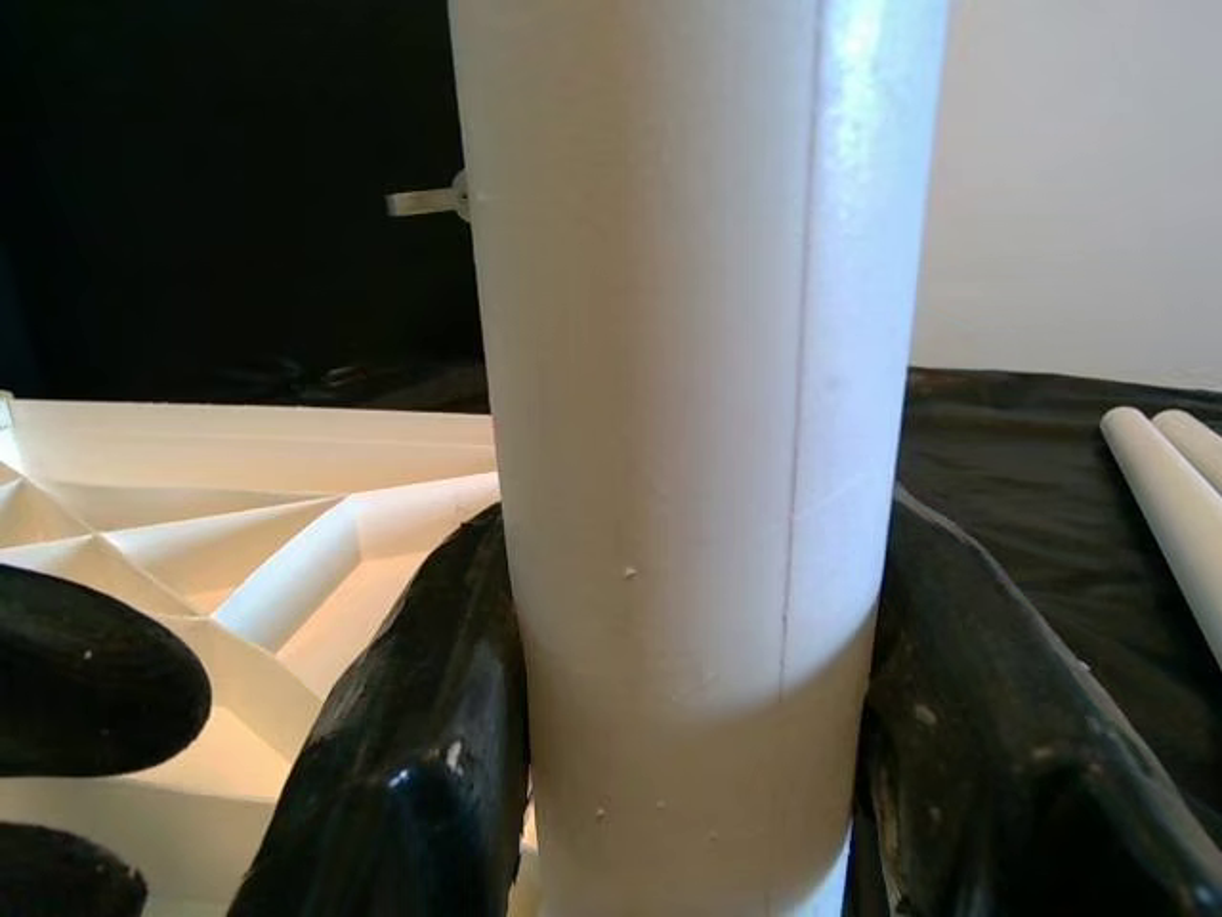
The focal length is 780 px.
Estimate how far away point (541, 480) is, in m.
0.064
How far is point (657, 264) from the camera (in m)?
0.055
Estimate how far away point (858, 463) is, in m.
0.062
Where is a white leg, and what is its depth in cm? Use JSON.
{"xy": [690, 421], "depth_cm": 5.7}
